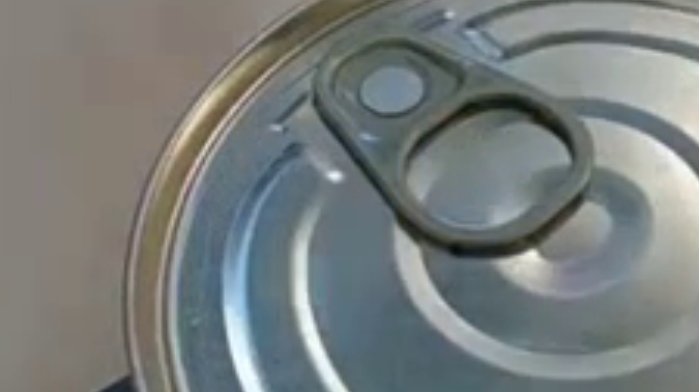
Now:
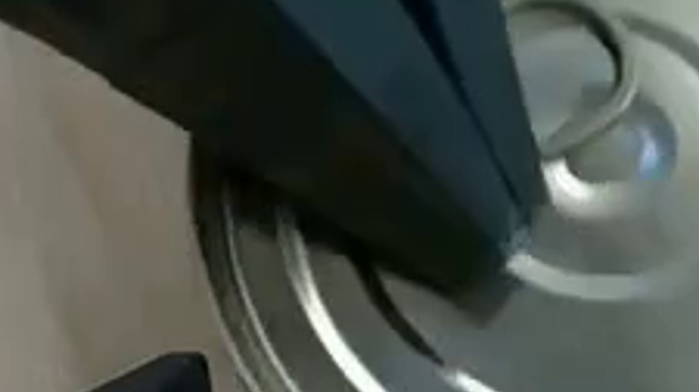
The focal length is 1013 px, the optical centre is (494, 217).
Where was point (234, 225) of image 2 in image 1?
moved
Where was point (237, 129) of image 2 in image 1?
moved
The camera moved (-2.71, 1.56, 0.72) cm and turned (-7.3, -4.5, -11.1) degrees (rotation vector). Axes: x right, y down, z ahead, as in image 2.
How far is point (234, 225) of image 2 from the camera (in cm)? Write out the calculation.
Match in image 1: it moved, so can't triangulate
Depth: about 10.9 cm
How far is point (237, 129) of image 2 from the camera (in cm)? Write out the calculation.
Match in image 1: it moved, so can't triangulate
Depth: about 9.8 cm
